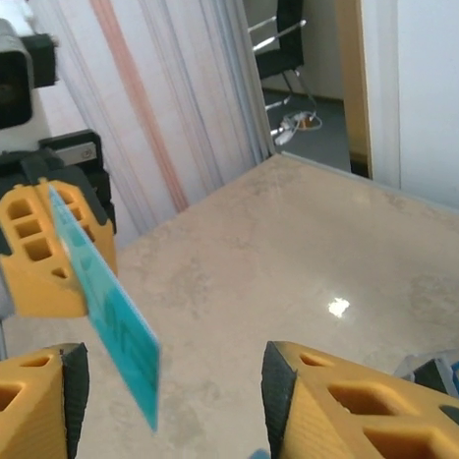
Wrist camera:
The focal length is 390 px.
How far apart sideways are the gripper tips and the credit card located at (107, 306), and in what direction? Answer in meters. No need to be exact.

Left: 0.02 m

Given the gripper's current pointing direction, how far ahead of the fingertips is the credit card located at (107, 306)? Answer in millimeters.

36 mm

